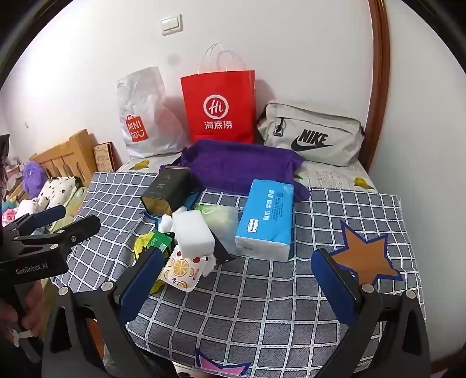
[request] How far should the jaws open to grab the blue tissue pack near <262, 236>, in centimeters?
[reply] 8.5 centimeters.
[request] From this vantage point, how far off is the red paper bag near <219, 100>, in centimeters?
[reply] 51.2 centimeters.
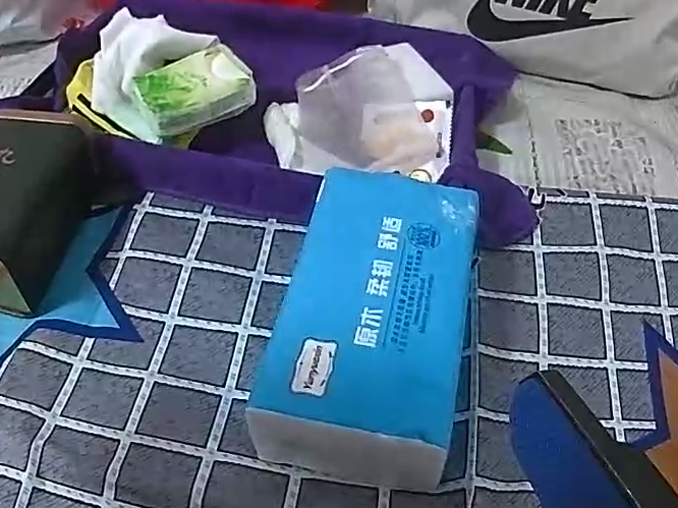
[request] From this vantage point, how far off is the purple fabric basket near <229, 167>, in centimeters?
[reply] 38.9 centimeters.
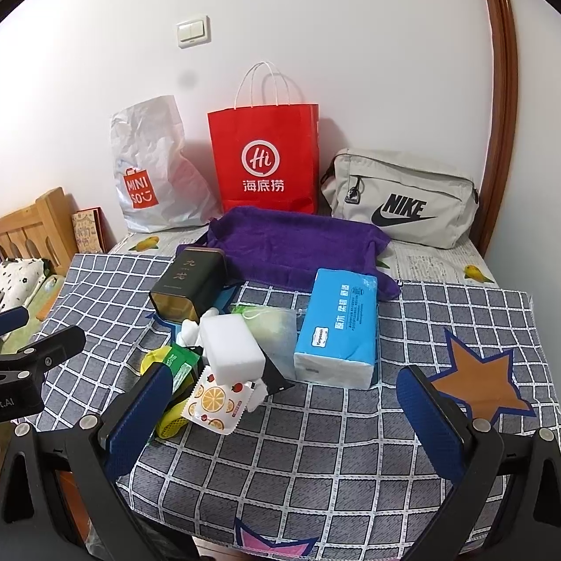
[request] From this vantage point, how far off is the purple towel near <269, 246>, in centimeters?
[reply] 54.4 centimeters.
